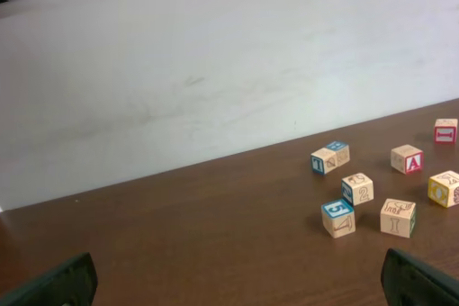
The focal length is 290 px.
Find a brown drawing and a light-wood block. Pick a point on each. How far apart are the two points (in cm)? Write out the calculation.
Brown drawing: at (395, 207), depth ≈ 33.3 cm
Light-wood block: at (449, 184), depth ≈ 34.7 cm
Difference across the image ≈ 7.7 cm
Depth difference = 34.7 - 33.3 = 1.4 cm
Distance = sqrt(difference across the image^2 + depth difference^2) = sqrt(7.7^2 + 1.4^2) = 7.8 cm
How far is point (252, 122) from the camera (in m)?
0.630
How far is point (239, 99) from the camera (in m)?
0.606
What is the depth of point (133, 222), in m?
0.492
